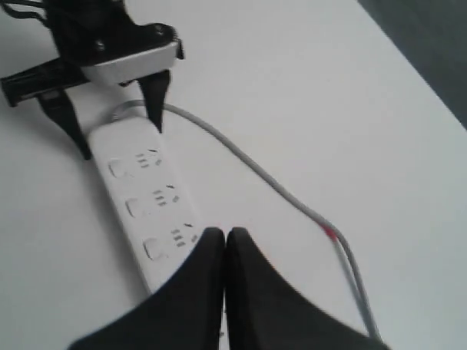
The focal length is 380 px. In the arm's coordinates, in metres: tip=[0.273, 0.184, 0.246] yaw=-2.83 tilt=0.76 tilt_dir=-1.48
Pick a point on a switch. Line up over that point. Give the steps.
Switch: pixel (152, 243)
Going straight down, the gripper lands at: (156, 304)
Offset right in the image ≈ -0.011 m
Offset up in the image ≈ 0.052 m
Image right, in the arm's axes = (cos(yaw), sin(yaw)) = (cos(-2.83), sin(-2.83)) = (-0.952, -0.307)
Image up, in the arm's axes = (-sin(yaw), cos(yaw)) = (0.307, -0.952)
Move = offset right * image right + offset up * image up = -0.011 * (-0.952, -0.307) + 0.052 * (0.307, -0.952) = (0.026, -0.046) m
Goal = tip + move = (0.273, 0.184) + (0.026, -0.046) = (0.299, 0.138) m
Length of the move = sqrt(0.026^2 + (-0.046)^2) = 0.053 m
Lined up already (within 0.02 m)? 0.053 >= 0.02, so no
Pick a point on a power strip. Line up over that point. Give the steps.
Power strip: pixel (163, 226)
Going straight down, the gripper lands at: (156, 304)
Offset right in the image ≈ -0.001 m
Offset up in the image ≈ 0.068 m
Image right, in the arm's axes = (cos(yaw), sin(yaw)) = (cos(-2.83), sin(-2.83)) = (-0.952, -0.307)
Image up, in the arm's axes = (-sin(yaw), cos(yaw)) = (0.307, -0.952)
Move = offset right * image right + offset up * image up = -0.001 * (-0.952, -0.307) + 0.068 * (0.307, -0.952) = (0.022, -0.064) m
Goal = tip + move = (0.273, 0.184) + (0.022, -0.064) = (0.295, 0.120) m
Length of the move = sqrt(0.022^2 + (-0.064)^2) = 0.068 m
Lined up already (within 0.02 m)? 0.068 >= 0.02, so no
